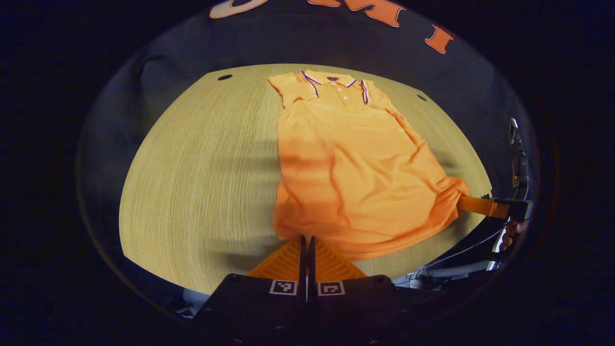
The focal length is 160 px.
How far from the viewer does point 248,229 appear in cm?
16.2

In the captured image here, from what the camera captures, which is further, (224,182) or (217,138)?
(217,138)

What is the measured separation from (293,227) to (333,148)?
14.4 cm

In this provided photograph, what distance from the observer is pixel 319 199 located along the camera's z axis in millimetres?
187

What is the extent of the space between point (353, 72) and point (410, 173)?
1.836 ft

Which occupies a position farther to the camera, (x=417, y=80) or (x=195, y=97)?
(x=417, y=80)

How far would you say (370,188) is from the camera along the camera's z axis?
0.20m

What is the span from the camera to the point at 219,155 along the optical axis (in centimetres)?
21.1

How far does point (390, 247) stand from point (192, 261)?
0.25m

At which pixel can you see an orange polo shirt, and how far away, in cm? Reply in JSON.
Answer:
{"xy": [355, 163], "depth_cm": 22.0}

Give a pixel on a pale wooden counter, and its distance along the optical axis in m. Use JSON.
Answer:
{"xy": [202, 173], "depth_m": 0.192}

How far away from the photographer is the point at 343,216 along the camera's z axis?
176 mm

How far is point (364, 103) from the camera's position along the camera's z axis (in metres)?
0.33

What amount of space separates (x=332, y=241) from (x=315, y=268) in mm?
72

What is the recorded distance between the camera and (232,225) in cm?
16.2

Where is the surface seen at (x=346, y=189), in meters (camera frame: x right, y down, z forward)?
(0.051, 0.020, 0.197)

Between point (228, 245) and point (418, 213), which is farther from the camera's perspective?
point (418, 213)

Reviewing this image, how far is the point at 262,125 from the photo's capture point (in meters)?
0.25

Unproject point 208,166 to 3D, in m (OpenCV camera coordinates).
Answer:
(-0.150, -0.017, 0.200)
